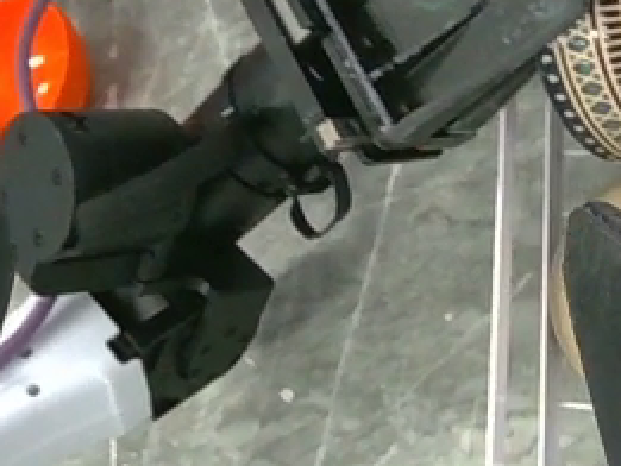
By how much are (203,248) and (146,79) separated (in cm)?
21.6

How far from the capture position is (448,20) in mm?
325

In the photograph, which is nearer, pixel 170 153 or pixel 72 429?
pixel 170 153

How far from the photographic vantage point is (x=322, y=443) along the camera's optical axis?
0.488 meters

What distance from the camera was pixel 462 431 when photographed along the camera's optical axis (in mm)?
453

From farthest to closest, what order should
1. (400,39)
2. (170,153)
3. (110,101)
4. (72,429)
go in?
(110,101) > (72,429) > (170,153) > (400,39)

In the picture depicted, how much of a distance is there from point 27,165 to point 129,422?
5.09 inches

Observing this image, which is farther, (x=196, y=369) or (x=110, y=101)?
(x=110, y=101)

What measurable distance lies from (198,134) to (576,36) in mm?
160

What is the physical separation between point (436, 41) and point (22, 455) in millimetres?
236

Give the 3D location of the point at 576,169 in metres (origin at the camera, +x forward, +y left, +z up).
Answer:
(0.442, -0.126, 0.030)

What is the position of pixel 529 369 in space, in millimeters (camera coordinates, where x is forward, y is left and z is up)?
(442, -101, -62)

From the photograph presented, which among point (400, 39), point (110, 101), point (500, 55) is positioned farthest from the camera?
point (110, 101)

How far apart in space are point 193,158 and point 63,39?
0.252m

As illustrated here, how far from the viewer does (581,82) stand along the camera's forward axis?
308 mm

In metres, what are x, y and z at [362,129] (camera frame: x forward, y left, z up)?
(0.336, -0.019, 0.038)

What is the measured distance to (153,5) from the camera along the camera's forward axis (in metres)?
0.602

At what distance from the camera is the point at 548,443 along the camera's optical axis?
388 mm

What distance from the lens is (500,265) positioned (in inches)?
13.61

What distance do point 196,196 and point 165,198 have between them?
20mm

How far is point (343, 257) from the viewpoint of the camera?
0.500 metres

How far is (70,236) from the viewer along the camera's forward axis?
342 millimetres

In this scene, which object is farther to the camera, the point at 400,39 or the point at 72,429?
the point at 72,429
